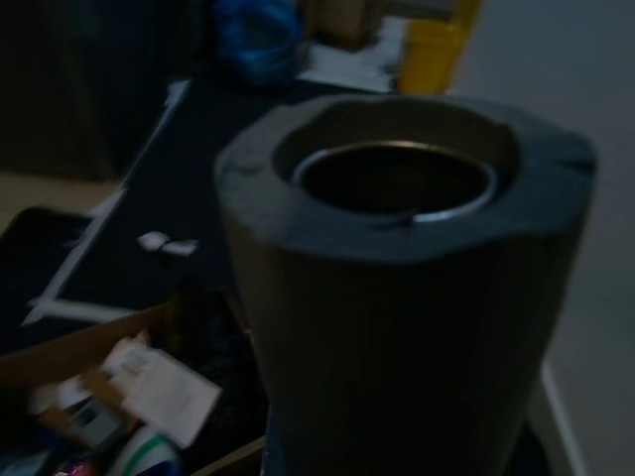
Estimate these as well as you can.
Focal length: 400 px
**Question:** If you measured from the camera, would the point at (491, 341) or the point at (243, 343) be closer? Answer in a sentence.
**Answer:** The point at (491, 341) sits closer.

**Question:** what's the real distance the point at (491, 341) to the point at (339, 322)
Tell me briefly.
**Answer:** Roughly 28 millimetres.

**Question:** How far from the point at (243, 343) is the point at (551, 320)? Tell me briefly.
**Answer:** Straight line: 654 millimetres.

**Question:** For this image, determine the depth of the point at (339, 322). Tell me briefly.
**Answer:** 72 millimetres, roughly.

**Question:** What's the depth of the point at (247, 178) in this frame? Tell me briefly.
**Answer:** Close to 82 millimetres.

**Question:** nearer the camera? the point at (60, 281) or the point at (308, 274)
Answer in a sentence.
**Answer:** The point at (308, 274) is the nearer one.

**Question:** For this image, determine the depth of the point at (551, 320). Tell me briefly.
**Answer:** 73 millimetres.

